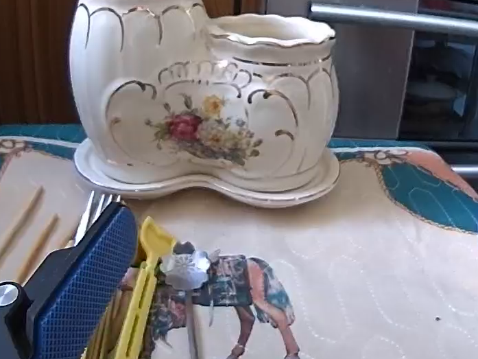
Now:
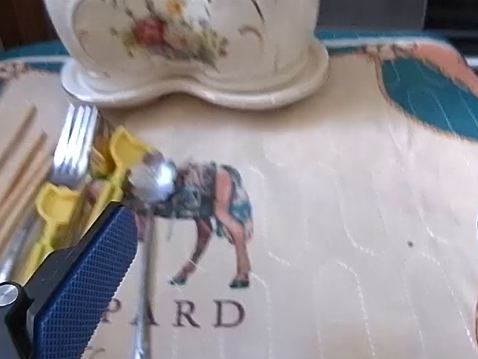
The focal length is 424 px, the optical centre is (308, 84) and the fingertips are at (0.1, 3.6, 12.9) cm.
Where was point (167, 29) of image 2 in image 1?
[201, 126]
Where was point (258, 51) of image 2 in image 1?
[288, 154]
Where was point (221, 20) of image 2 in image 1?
[259, 122]
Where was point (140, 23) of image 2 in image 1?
[175, 118]
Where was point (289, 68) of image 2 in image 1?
[308, 171]
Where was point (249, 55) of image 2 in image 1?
[279, 156]
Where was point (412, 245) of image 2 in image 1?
[439, 319]
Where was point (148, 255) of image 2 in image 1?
[194, 339]
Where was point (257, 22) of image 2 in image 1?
[292, 127]
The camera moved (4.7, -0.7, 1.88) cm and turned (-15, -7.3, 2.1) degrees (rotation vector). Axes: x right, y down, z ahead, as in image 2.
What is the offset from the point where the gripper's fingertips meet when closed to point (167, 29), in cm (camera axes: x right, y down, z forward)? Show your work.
Same point in image 1: (201, 126)
Lens distortion: small
Corrected for the turn = (201, 126) rotated by (15, 7.3, -2.1) degrees = (256, 17)
Parallax in x = 256 - 167 = 89 px
Pixels from centre = 256 - 308 = -52 px
Depth = (focal length * move right - pixels from centre * move ahead) / parallax = (424 * 4.7 - (-52) * 1.88) / 89 = (1992.8 - (-97.76)) / 89 = 2090.56 / 89 = 23.5 cm
Right of the camera: about -8.2 cm
Down from the camera: about -3.2 cm
From the fingertips = (right, down, depth) - fingertips = (-8.2, -3.2, 23.5) - (0.1, 3.6, 12.9) = (-8.3, -6.8, 10.6) cm
Between the fingers? no
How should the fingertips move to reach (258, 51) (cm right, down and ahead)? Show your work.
Same point in image 1: (288, 154)
Lens distortion: small
Corrected for the turn = (288, 154) rotated by (15, 7.3, -2.1) degrees = (343, 42)
Parallax in x = 343 - 258 = 85 px
Pixels from centre = 343 - 308 = 35 px
Depth = (focal length * move right - pixels from centre * move ahead) / parallax = (424 * 4.7 - 35 * 1.88) / 85 = (1992.8 - 65.8) / 85 = 1927 / 85 = 22.7 cm
Right of the camera = (x - centre x) * depth / focal length = (258 - 308) * 22.7 / 424 = -2.7 cm
Down from the camera = (y - centre y) * depth / focal length = (51 - 84) * 22.7 / 424 = -1.8 cm
From the fingertips = (right, down, depth) - fingertips = (-2.7, -1.8, 22.7) - (0.1, 3.6, 12.9) = (-2.8, -5.4, 9.8) cm
Between the fingers? no
